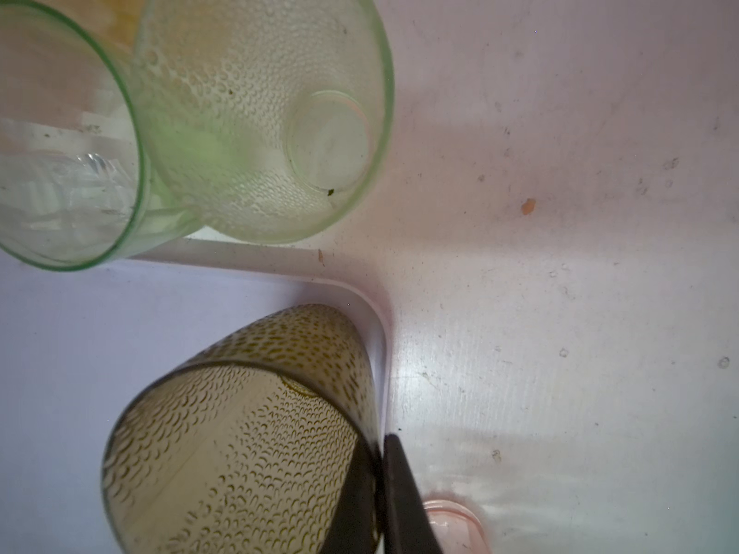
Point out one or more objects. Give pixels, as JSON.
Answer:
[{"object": "olive-brown glass", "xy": [245, 432]}]

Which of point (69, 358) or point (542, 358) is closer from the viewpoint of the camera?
point (542, 358)

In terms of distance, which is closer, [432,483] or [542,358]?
[542,358]

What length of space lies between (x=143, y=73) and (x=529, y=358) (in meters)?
0.195

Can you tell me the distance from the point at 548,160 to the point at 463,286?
0.069 m

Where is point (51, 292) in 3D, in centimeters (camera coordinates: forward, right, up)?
(19.5, -19.8, -0.9)

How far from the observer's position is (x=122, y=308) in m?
0.191

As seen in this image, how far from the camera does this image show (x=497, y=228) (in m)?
0.155

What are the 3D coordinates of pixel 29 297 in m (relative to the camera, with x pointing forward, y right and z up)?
(0.198, -0.215, -0.012)

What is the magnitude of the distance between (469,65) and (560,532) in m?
0.253

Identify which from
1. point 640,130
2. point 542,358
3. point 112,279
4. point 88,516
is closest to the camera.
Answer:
point 640,130

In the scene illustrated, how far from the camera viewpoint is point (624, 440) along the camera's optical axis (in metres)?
0.171

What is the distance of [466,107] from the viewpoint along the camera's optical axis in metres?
0.145

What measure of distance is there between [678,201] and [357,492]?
181 millimetres

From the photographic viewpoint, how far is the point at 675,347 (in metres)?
0.156

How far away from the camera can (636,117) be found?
0.451 feet

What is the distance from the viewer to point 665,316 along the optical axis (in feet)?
0.504

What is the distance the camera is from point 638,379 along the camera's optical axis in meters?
0.162
